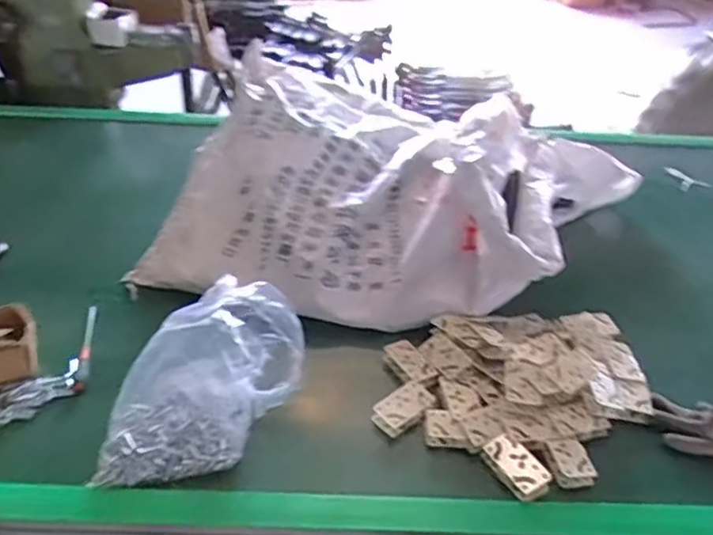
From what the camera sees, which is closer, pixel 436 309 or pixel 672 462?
pixel 672 462

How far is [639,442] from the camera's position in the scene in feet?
2.569

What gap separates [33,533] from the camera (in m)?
0.689

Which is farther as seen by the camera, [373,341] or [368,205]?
[368,205]

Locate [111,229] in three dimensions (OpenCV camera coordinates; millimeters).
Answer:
(-436, -67, 1108)

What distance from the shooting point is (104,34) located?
1.781 meters

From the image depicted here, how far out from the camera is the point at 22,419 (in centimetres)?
77.3

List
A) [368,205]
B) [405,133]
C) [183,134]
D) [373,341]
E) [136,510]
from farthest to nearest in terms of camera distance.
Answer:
[183,134], [405,133], [368,205], [373,341], [136,510]

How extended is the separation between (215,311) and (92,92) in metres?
1.396

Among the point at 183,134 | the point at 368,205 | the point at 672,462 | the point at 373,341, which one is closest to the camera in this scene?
the point at 672,462

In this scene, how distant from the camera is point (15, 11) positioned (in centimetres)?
169.2

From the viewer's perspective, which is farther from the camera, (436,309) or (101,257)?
(101,257)

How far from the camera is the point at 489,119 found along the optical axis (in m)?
1.009

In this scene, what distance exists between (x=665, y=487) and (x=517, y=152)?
0.673 m

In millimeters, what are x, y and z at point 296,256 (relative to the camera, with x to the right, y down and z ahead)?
(-90, -17, 934)

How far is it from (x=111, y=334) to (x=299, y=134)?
0.435 metres

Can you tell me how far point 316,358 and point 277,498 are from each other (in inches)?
9.90

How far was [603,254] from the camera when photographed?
47.93 inches

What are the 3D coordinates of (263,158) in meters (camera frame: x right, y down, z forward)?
(-0.149, -0.175, 0.999)

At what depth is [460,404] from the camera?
801 mm

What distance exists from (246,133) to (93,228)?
326mm

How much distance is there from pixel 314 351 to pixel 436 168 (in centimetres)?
38.8

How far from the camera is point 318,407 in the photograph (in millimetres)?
925
